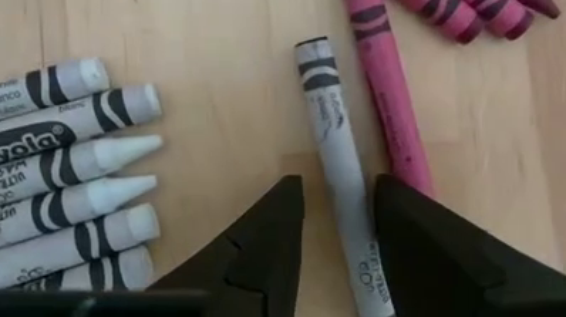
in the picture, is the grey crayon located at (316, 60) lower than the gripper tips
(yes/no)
no
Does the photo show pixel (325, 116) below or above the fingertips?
above
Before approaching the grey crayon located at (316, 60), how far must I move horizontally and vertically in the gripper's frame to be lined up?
7mm left, 30mm up
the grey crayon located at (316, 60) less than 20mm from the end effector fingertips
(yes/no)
no
